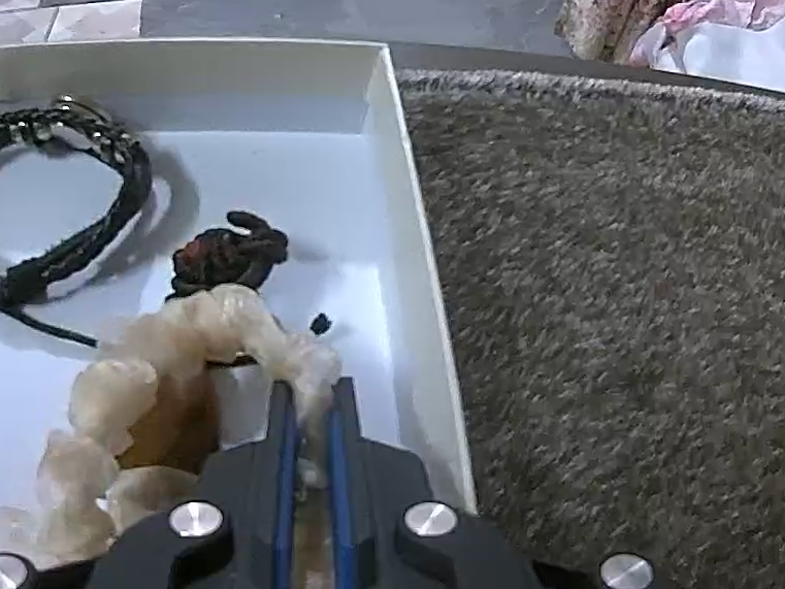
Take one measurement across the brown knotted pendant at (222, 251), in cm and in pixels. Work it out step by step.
Real size ≈ 2.8 cm
Edges: (171, 258), (288, 244)
Size in the image = √((288 - 171)² + (258 - 244)²) = 118 px
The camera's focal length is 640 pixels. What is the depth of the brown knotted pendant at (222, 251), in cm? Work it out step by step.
Depth = focal length × real size / size in the image = 640 × 2.8 / 118 = 15.2 cm
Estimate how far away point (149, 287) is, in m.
0.162
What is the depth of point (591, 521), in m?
0.130
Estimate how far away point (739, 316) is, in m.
0.167
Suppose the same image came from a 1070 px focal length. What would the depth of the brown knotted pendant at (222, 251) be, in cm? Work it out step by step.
Depth = focal length × real size / size in the image = 1070 × 2.8 / 118 = 25.4 cm
